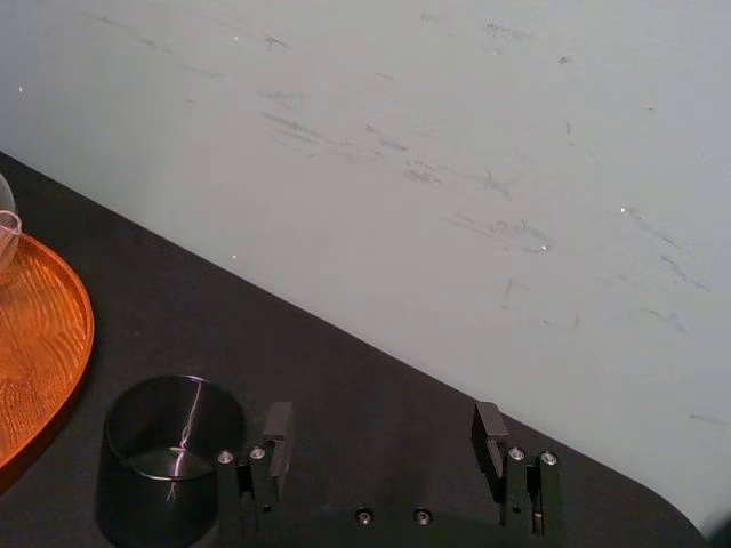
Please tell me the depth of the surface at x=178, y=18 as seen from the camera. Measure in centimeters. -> 38
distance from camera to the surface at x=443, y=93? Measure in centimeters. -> 34
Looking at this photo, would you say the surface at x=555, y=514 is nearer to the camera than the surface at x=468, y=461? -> yes
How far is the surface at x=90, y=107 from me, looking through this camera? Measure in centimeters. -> 44
